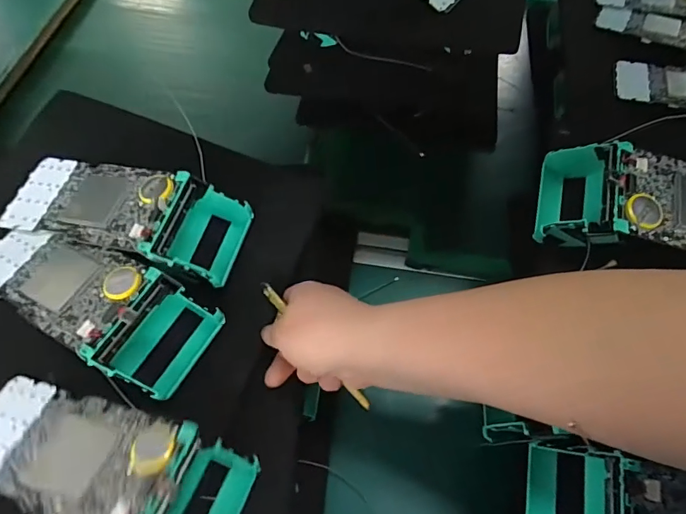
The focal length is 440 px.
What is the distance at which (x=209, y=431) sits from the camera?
32.9cm

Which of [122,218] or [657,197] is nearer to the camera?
[657,197]

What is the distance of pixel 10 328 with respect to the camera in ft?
1.115

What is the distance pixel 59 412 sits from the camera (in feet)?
0.995

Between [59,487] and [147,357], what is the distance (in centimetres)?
9.1

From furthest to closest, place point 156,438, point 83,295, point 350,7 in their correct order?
point 350,7
point 83,295
point 156,438

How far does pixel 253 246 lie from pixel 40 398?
6.78 inches

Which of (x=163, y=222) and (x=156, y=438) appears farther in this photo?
(x=163, y=222)

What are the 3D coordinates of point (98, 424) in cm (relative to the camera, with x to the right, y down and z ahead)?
(-15.3, 10.6, 29.5)

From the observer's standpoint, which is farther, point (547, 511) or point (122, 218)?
point (122, 218)

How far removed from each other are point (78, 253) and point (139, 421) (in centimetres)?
13.1

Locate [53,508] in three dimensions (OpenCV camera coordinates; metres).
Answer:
(-0.162, 0.143, 0.266)

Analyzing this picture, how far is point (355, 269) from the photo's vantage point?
1.613ft

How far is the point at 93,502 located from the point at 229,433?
0.294 feet

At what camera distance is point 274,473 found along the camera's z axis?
13.12 inches

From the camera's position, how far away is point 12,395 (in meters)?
0.314

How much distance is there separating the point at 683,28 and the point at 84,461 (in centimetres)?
72.6

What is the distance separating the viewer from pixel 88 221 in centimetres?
34.7

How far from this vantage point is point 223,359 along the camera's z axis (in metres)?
0.343

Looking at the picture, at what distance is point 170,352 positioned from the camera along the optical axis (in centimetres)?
34.5

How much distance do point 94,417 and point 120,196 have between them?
156 mm

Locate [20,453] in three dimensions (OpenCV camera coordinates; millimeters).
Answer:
(-194, 121, 289)

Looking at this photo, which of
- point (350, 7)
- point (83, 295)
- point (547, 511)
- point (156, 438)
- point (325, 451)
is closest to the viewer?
point (547, 511)
